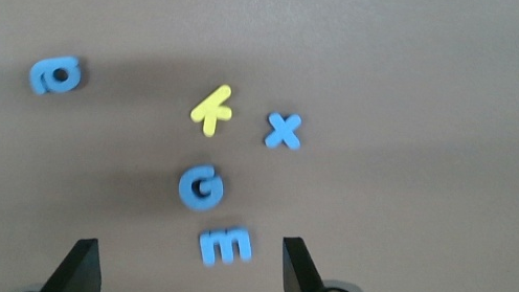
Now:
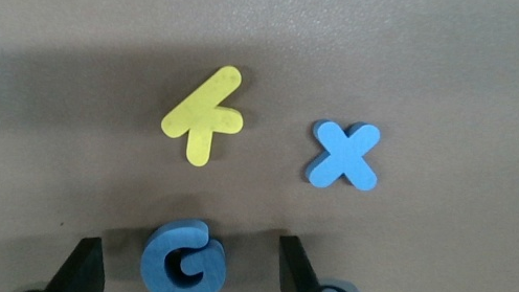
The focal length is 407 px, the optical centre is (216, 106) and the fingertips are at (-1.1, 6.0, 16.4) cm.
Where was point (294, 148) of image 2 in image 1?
[258, 126]
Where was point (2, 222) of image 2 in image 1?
[107, 164]
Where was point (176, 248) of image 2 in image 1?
[197, 178]
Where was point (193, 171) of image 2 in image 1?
[206, 139]
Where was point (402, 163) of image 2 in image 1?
[314, 135]
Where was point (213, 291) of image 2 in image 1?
[217, 202]
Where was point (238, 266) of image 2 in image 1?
[229, 188]
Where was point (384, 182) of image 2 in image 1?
[304, 145]
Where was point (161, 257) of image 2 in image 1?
[189, 183]
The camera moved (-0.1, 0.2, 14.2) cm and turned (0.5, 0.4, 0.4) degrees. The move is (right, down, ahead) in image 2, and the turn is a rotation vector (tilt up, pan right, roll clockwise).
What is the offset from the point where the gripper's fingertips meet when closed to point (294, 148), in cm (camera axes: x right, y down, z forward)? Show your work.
In image 1: (258, 126)
Lens distortion: small
Without the rotation = (258, 126) rotated by (-0.5, -0.4, -0.4) degrees = (255, 129)
Disparity in x = 255 - 294 = -39 px
Pixels from centre = 255 - 216 = 39 px
Depth = (focal length * move right - pixels from centre * move ahead) / disparity = (407 * (-0.1) - 39 * 14.2) / (-39) = (-40.7 - 553.8) / (-39) = -594.5 / (-39) = 15.2 cm
Right of the camera = (x - centre x) * depth / focal length = (294 - 216) * 15.2 / 407 = 2.9 cm
Down from the camera = (y - centre y) * depth / focal length = (148 - 106) * 15.2 / 407 = 1.6 cm
From the fingertips = (right, down, depth) - fingertips = (2.9, 1.6, 15.2) - (-1.1, 6.0, 16.4) = (4.0, -4.4, -1.2) cm
Between the fingers? no
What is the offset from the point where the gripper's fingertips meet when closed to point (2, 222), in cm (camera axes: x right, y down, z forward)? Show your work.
In image 1: (107, 164)
Lens distortion: small
Without the rotation = (107, 164) rotated by (-0.5, -0.4, -0.4) degrees = (104, 169)
Disparity in x = 104 - 2 = 102 px
Pixels from centre = 104 - 216 = -112 px
Depth = (focal length * move right - pixels from centre * move ahead) / disparity = (407 * (-0.1) - (-112) * 14.2) / 102 = (-40.7 - (-1590.4)) / 102 = 1549.7 / 102 = 15.2 cm
Right of the camera = (x - centre x) * depth / focal length = (2 - 216) * 15.2 / 407 = -8.0 cm
Down from the camera = (y - centre y) * depth / focal length = (222 - 106) * 15.2 / 407 = 4.3 cm
From the fingertips = (right, down, depth) - fingertips = (-8.0, 4.3, 15.2) - (-1.1, 6.0, 16.4) = (-6.9, -1.7, -1.2) cm
Between the fingers? no
